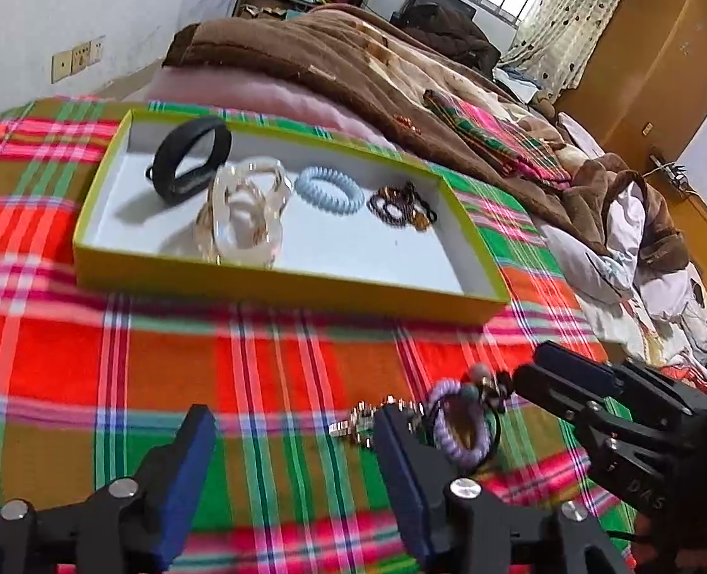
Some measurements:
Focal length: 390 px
Not the pixel distance, the real one: how far is the brown blanket at column 361, row 63 from the gold brooch at column 363, row 423? [centimeters] Format: JSON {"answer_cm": 66.7}
Give the depth of point column 479, row 411 relative to the camera. [centimeters] Format: JSON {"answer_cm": 22.2}
If I'm looking through this camera, how far away is the yellow-green tray at column 290, row 277? [centimeters] Format: JSON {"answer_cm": 19.2}
How far away from the viewer does the brown blanket at column 361, row 63 sit? [centimeters] Format: JSON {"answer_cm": 64.3}
What's the camera's distance to the plaid cloth at column 46, row 359? [centimeters] Format: JSON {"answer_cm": 13.1}
